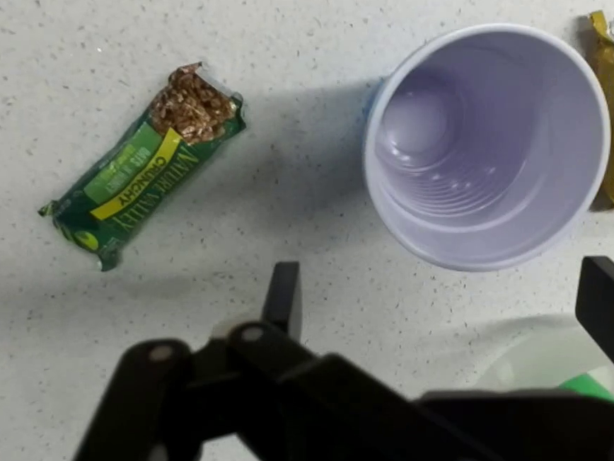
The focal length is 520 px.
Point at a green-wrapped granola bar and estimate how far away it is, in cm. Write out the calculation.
Position in the image: (192, 120)
Opposite edges: (73, 242), (219, 85)
Size in the image = √((219 − 73)² + (242 − 85)²) = 214 px
Actual size ≈ 11.9 cm
Depth = focal length × actual size / size in the image = 520 × 11.9 / 214 = 28.9 cm
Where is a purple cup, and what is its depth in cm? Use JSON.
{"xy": [487, 136], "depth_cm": 27.6}
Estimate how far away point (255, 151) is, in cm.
30.4
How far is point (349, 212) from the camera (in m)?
0.32
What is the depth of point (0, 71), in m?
0.27
